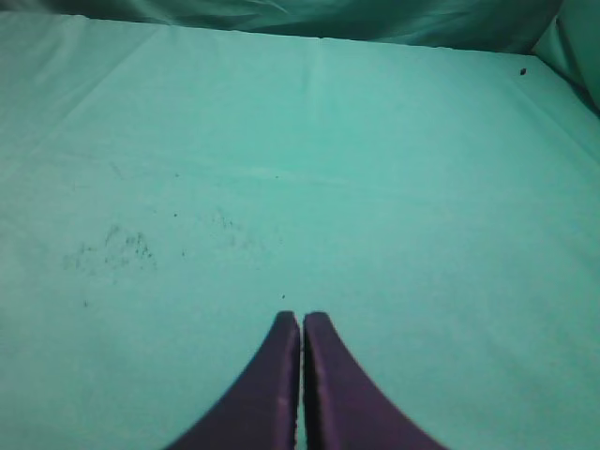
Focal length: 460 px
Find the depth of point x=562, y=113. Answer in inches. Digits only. 20.1
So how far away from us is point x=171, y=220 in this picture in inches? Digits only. 13.8
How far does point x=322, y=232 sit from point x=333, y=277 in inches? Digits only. 1.8
